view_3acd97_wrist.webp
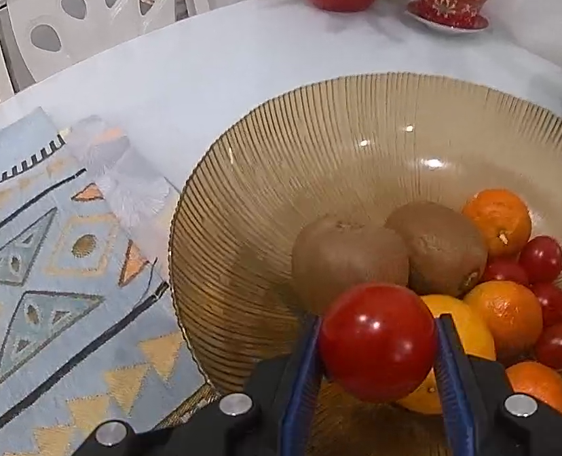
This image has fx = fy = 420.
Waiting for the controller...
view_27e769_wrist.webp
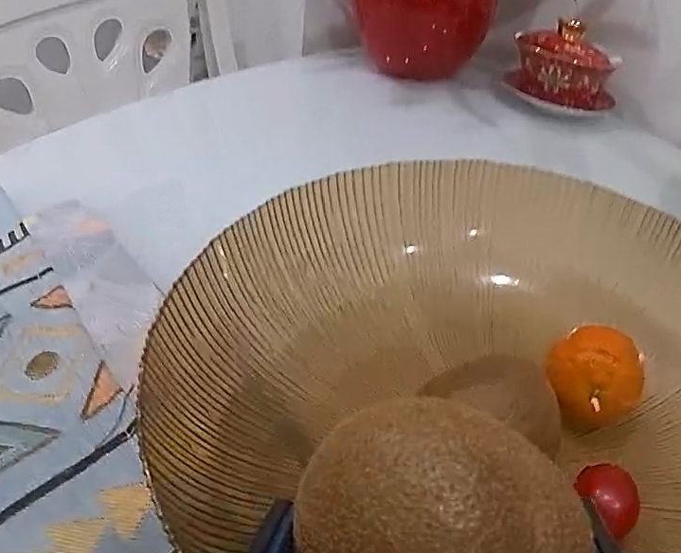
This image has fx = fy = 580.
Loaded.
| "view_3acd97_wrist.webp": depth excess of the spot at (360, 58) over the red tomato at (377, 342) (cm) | 35 |
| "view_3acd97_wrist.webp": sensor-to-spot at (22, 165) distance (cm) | 32 |
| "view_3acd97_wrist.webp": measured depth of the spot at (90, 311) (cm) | 22 |
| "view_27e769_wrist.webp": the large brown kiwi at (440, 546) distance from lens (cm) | 8 |
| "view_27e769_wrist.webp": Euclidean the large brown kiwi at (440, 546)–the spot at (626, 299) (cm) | 24 |
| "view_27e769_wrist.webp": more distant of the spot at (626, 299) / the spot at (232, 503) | spot at (626, 299) |
